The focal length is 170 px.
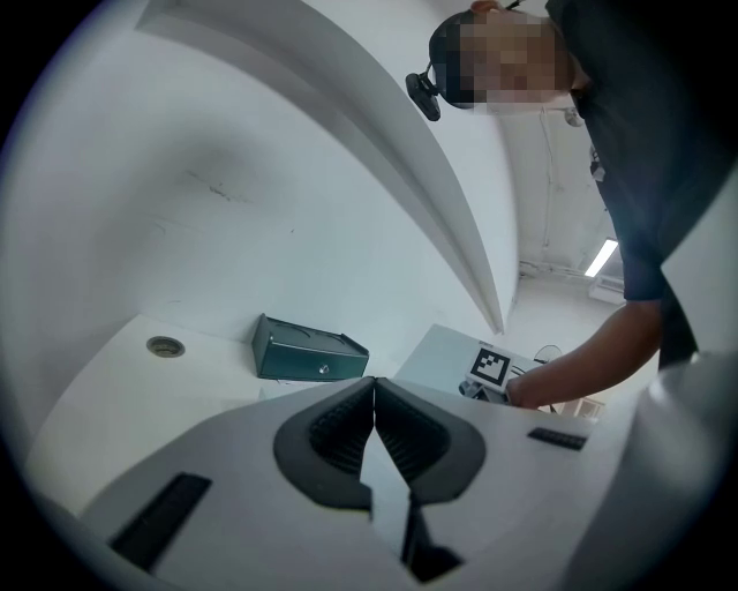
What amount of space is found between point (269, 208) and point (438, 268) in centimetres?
77.5

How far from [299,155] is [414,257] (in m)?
0.535

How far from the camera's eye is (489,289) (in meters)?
1.384

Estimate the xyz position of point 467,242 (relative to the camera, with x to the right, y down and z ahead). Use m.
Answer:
(0.538, -0.287, 0.891)

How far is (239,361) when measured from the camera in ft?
0.952

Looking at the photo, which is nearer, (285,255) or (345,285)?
(285,255)

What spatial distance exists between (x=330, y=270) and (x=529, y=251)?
13.249 feet

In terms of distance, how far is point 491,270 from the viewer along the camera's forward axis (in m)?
1.073

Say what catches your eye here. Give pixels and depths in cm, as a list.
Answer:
- dark green box (306, 352): 30.4 cm

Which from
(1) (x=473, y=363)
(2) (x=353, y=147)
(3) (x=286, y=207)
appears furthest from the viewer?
(2) (x=353, y=147)

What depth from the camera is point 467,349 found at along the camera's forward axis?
415 mm

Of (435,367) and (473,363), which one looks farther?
(435,367)

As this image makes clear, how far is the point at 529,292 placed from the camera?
3466mm

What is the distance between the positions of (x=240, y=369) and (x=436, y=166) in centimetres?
78.8

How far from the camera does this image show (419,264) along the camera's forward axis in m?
0.726

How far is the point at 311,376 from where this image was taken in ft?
1.037

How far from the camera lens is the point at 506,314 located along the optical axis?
8.790 ft

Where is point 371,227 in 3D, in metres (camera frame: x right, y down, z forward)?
(0.000, -0.204, 0.519)
